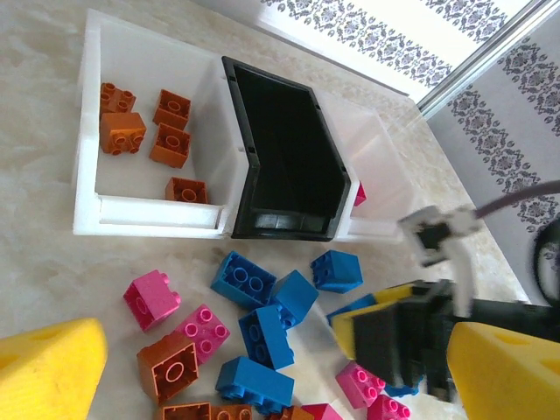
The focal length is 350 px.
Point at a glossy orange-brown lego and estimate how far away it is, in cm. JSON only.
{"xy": [168, 367], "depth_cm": 21.8}
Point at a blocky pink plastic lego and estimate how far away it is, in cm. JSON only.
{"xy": [149, 297], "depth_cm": 23.2}
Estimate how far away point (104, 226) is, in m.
0.24
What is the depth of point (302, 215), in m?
0.34
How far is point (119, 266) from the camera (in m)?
0.26
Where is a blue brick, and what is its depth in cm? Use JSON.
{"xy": [265, 337], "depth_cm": 26.2}
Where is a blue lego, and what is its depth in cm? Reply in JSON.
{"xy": [248, 381], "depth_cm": 23.8}
